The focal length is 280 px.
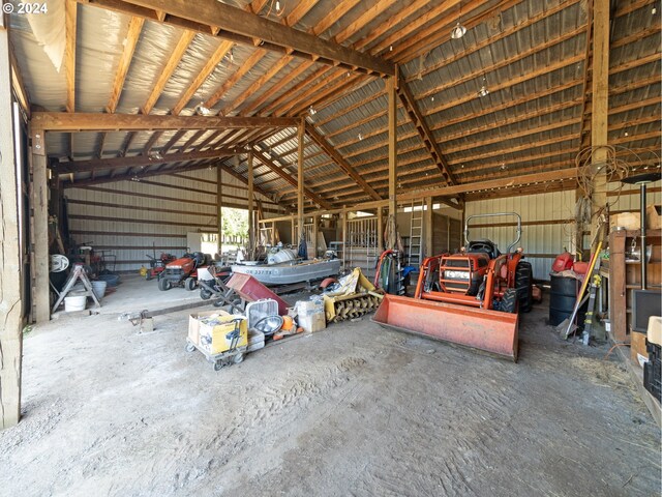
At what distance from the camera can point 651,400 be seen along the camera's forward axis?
2.08 meters

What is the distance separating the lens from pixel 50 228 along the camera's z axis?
575cm

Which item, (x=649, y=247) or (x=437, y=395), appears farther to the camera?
(x=649, y=247)

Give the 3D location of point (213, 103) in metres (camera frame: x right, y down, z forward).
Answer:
(-2.56, -3.17, 6.05)

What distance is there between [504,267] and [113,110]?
790cm

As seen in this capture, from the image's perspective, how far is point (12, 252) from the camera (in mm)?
1985

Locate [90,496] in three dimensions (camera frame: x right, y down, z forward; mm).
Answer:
(-1232, 1269, 1421)

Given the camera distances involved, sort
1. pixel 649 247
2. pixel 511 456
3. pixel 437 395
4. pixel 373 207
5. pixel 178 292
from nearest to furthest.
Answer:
pixel 511 456 → pixel 437 395 → pixel 649 247 → pixel 178 292 → pixel 373 207

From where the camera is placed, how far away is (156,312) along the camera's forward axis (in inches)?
197

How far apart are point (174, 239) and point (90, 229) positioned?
10.00 feet

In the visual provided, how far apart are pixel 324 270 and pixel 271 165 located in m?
7.41

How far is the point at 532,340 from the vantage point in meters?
3.78

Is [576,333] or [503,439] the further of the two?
[576,333]

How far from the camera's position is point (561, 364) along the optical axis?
2988 millimetres

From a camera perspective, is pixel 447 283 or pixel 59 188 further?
pixel 59 188

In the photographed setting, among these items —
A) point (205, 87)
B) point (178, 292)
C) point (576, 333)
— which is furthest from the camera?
point (178, 292)

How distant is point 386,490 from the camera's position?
146 cm

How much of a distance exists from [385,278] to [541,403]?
139 inches

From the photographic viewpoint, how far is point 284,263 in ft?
22.0

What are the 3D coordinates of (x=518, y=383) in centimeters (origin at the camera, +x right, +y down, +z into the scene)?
(175, 126, 259)

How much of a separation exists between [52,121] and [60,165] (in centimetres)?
412

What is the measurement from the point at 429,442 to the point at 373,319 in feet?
7.37

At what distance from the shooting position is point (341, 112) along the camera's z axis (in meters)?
8.59
